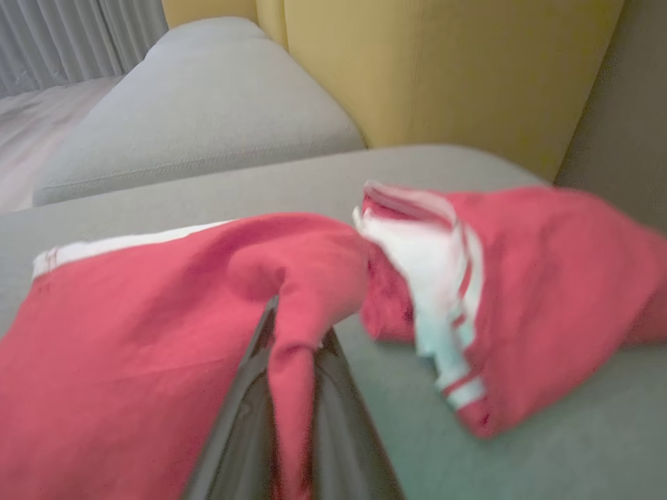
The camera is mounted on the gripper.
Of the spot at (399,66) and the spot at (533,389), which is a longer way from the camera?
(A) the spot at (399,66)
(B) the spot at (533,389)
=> A
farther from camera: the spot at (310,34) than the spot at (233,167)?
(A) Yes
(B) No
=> A
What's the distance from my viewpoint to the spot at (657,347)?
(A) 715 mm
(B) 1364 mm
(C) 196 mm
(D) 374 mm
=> C
